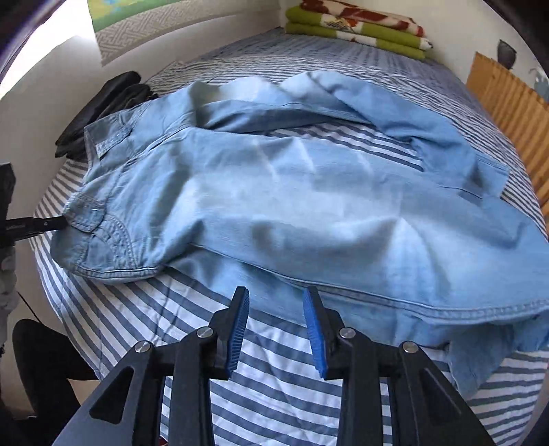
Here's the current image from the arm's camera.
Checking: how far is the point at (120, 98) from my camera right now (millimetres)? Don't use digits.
three hundred twelve millimetres
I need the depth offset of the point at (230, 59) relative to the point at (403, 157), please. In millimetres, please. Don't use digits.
two hundred eighty-six millimetres
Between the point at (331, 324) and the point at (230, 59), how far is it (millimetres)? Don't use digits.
eight hundred three millimetres
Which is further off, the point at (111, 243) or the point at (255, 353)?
the point at (111, 243)
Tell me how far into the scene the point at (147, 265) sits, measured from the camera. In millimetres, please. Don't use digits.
one hundred eighty-two millimetres
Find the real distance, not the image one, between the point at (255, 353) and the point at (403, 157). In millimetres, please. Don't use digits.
two hundred ninety-six millimetres
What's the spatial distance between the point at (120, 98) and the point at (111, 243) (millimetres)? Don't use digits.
three hundred eighty-six millimetres
